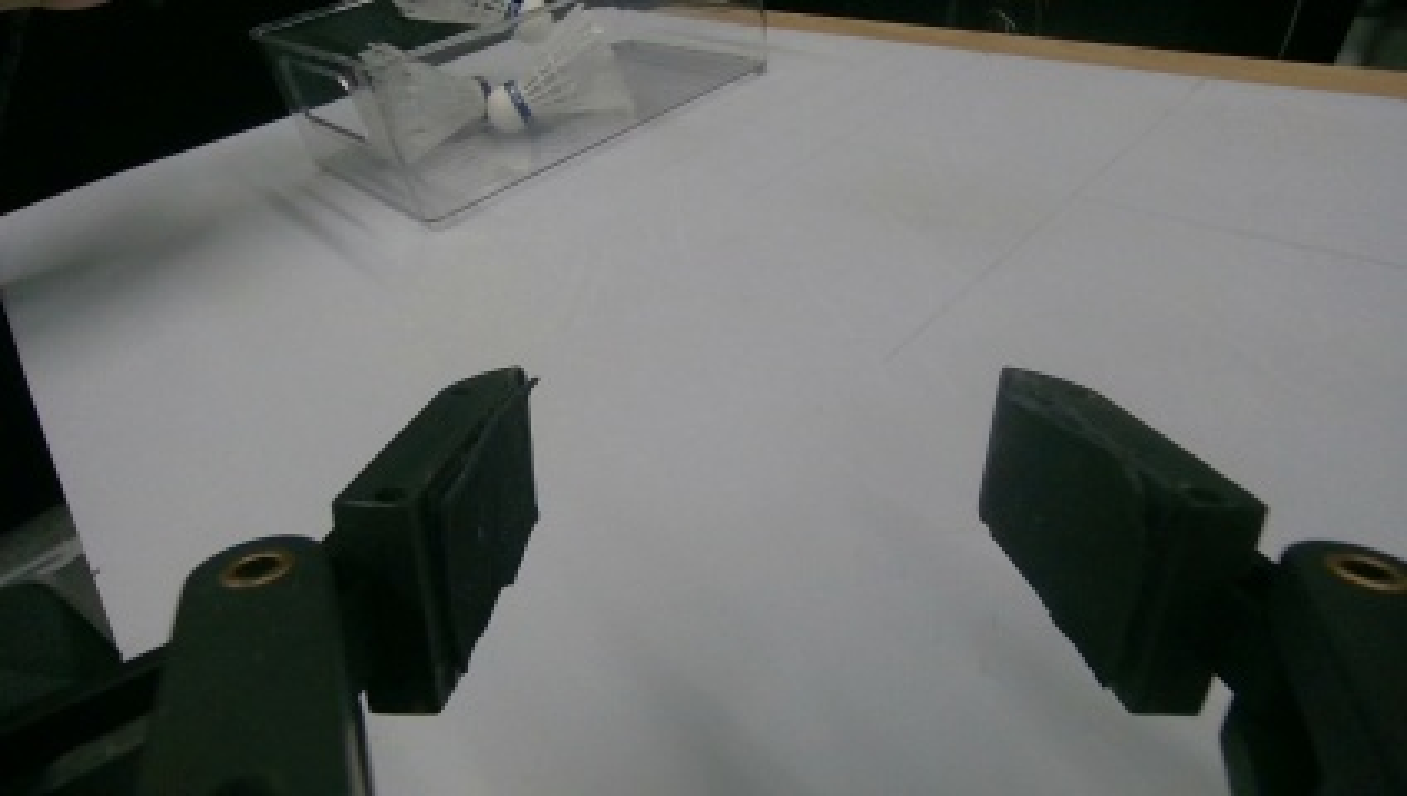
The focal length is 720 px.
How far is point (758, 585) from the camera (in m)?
0.174
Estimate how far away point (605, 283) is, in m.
0.288
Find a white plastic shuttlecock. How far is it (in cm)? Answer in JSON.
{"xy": [433, 101], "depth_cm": 31.8}
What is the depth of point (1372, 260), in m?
0.238
